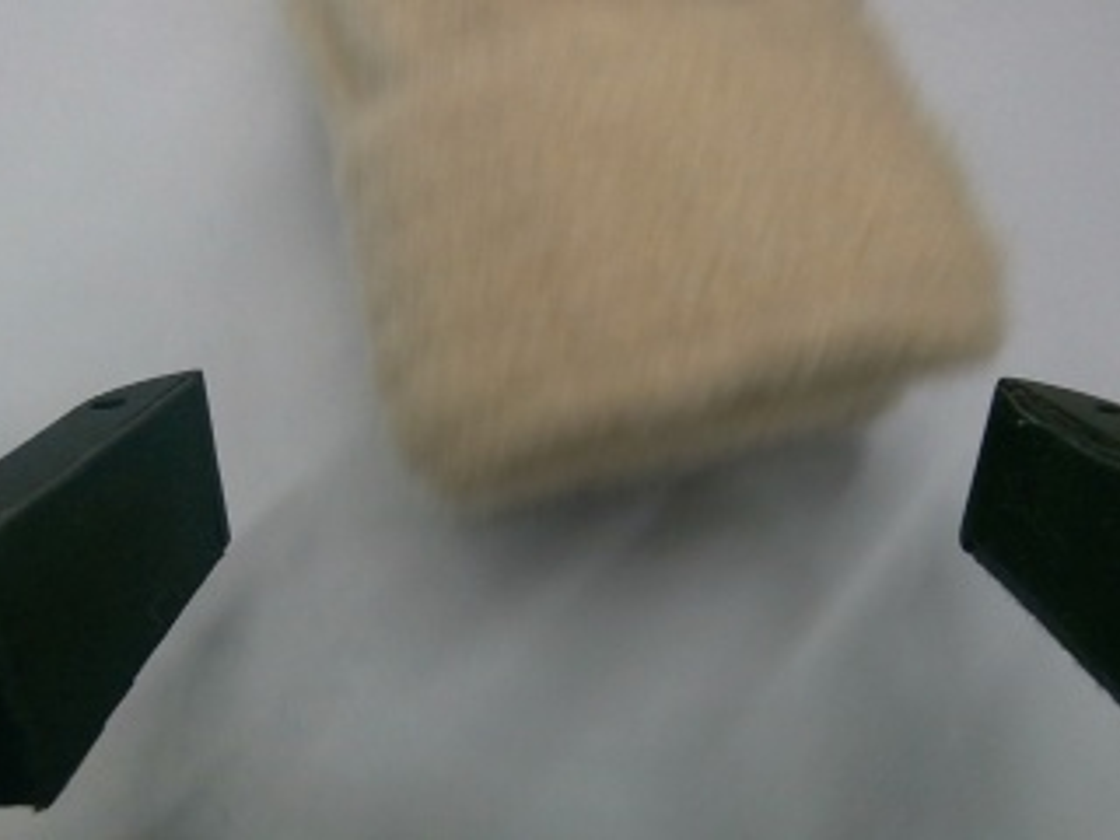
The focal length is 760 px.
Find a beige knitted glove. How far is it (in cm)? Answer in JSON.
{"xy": [677, 257], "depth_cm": 8.5}
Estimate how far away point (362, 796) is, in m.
0.100
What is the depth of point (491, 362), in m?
0.083
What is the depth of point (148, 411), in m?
0.072
